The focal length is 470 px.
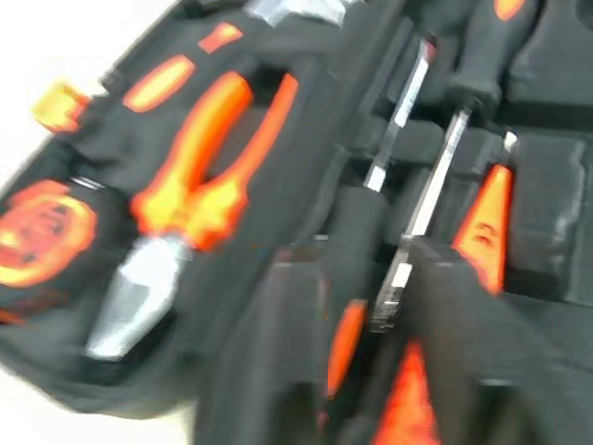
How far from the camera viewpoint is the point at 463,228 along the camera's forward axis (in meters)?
0.139

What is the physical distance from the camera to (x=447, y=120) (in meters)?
0.176

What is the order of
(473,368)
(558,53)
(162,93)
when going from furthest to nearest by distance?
(162,93) → (558,53) → (473,368)

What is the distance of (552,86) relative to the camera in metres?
0.160

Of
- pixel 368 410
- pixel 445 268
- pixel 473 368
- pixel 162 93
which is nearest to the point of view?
pixel 473 368

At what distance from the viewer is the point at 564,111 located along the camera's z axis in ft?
0.522

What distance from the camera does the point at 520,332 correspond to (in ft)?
0.222

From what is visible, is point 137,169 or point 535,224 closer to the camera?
point 535,224

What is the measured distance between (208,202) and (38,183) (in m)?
0.089

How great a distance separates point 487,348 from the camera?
66 mm

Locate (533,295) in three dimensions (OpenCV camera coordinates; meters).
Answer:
(0.071, 0.022, 0.135)

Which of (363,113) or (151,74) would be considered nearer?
(363,113)

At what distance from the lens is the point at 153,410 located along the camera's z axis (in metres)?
0.145

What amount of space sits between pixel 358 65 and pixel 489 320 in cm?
14.3

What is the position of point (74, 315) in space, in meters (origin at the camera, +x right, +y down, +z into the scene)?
(-0.076, 0.032, 0.166)

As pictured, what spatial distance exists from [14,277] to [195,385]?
0.282 feet

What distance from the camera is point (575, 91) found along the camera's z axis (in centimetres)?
15.6

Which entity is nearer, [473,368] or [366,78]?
[473,368]

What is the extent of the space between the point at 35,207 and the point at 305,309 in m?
0.166

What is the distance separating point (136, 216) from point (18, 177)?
0.070m

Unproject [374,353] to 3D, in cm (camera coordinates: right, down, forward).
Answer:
(2.2, 3.8, 13.3)

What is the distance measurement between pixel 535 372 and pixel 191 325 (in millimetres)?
104

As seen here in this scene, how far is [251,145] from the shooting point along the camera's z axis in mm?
188
